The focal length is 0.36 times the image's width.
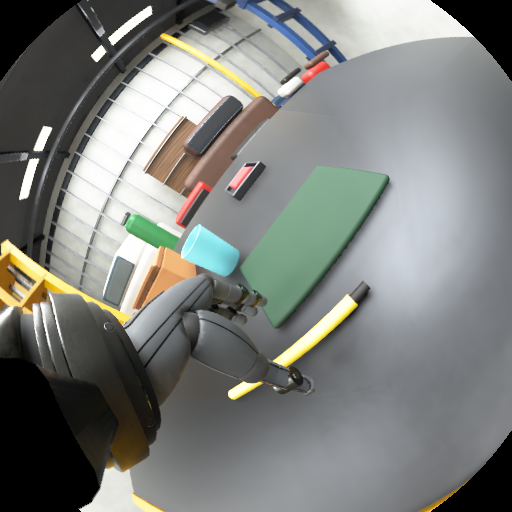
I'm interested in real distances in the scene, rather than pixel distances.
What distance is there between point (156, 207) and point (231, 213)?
3.963m

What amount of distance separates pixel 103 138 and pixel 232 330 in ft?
15.761

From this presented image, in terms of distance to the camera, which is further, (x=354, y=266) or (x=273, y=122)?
(x=273, y=122)

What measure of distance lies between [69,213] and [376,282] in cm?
524.5

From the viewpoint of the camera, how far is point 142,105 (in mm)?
2506

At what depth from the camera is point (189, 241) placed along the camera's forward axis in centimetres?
34.2

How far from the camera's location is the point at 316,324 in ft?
0.547

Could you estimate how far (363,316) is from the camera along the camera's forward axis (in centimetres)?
13.5

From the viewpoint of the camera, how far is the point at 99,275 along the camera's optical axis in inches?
145.91

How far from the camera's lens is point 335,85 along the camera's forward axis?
1.388 ft

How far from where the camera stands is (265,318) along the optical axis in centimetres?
22.3

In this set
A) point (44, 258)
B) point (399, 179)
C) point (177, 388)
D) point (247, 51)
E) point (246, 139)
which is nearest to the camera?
point (399, 179)

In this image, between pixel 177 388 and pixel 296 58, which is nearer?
pixel 177 388

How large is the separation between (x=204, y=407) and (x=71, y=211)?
204.04 inches

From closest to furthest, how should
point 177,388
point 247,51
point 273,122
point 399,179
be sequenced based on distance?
point 399,179 < point 177,388 < point 273,122 < point 247,51

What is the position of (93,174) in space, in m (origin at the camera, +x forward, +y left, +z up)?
(2.732, 3.595, 1.803)

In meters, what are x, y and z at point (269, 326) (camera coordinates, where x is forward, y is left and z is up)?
(0.211, -0.016, -0.084)

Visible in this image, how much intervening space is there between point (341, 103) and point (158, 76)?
4.615 metres

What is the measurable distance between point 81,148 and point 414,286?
506.4 centimetres

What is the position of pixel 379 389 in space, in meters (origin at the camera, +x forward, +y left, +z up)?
(0.093, -0.093, -0.100)

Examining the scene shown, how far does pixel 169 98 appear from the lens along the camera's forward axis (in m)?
2.656

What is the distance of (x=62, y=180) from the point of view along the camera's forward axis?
2.381 meters

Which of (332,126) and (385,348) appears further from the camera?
(332,126)
